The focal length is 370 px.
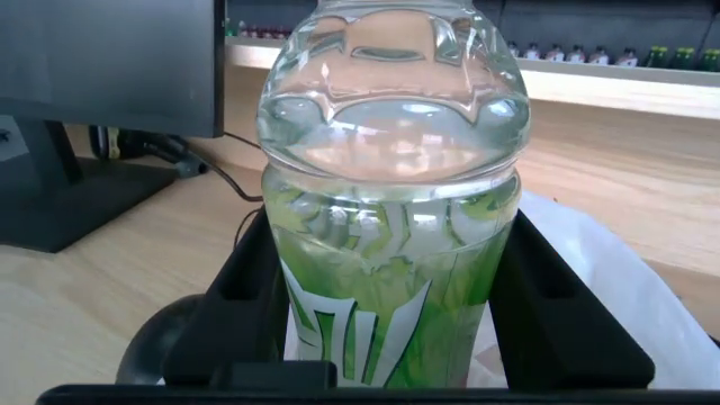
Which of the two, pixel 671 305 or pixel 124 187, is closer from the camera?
pixel 671 305

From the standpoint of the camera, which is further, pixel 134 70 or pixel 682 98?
pixel 134 70

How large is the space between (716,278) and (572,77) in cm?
26.7

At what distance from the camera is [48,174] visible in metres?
0.42

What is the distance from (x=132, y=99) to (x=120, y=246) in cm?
13.7

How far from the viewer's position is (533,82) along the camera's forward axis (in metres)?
0.26

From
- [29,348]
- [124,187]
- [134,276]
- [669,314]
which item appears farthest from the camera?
[124,187]

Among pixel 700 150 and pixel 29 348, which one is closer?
pixel 29 348

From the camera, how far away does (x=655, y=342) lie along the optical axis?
0.630 ft

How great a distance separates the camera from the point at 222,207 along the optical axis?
41.7 centimetres

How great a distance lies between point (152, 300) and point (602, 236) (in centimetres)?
31.4

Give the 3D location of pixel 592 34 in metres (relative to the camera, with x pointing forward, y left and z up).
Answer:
(1.513, -0.972, 0.700)

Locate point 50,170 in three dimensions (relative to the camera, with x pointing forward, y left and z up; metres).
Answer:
(0.414, 0.351, 0.037)

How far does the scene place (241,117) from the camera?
0.48 m

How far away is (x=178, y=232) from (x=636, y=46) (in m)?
1.85

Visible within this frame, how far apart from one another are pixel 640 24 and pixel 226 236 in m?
1.82

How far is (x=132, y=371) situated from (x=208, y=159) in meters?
0.36

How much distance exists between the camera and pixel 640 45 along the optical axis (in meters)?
1.48

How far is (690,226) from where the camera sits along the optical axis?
1.109 feet

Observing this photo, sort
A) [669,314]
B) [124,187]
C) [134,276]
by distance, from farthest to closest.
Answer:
[124,187] > [134,276] > [669,314]

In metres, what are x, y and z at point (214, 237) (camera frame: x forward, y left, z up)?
(0.364, 0.143, -0.035)

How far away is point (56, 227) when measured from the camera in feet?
1.16

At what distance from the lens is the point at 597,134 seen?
0.34 metres
